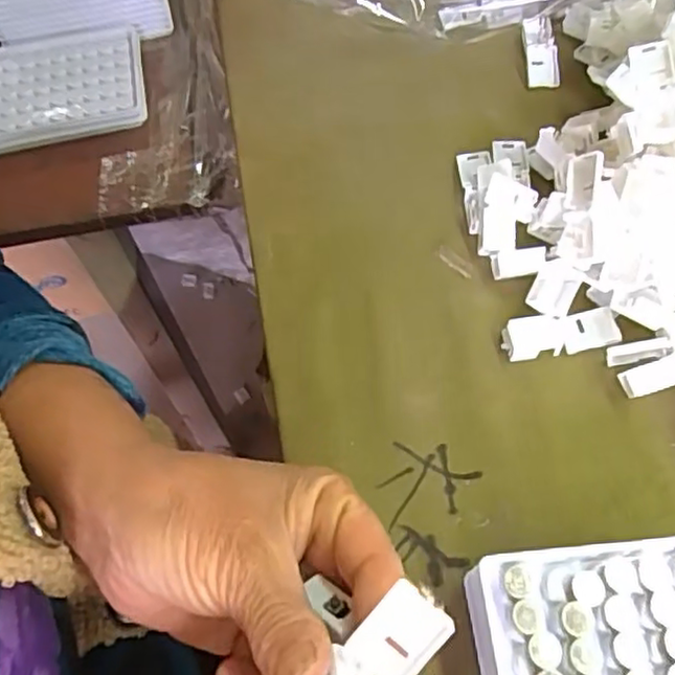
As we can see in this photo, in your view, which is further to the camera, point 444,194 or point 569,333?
point 444,194

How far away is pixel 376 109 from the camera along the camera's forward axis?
410 millimetres

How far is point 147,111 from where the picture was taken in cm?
47.2

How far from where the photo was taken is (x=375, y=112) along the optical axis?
0.409 m

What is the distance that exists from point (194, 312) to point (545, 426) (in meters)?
0.942

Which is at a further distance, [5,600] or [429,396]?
[429,396]

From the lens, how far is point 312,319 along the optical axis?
0.356 m

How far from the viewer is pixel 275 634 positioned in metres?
0.210

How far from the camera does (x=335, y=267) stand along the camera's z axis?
1.208 ft

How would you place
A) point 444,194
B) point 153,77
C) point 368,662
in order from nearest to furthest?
point 368,662 → point 444,194 → point 153,77

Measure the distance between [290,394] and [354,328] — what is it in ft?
0.155

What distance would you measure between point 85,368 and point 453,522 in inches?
6.92

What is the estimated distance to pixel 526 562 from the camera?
0.265 meters

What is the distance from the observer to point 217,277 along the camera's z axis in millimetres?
1234

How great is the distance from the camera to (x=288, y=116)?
424 mm

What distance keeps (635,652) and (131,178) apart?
15.17 inches

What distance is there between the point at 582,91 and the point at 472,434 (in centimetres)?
22.7

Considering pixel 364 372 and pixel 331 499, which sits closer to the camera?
pixel 331 499

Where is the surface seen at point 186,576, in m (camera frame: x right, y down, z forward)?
(-0.048, 0.075, 0.230)

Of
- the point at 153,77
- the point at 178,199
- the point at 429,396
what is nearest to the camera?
the point at 429,396

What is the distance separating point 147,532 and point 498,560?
129mm

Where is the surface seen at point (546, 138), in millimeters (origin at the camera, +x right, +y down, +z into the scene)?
(114, -109, 360)

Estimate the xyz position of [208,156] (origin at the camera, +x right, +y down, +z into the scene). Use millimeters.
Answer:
(-89, -127, 463)
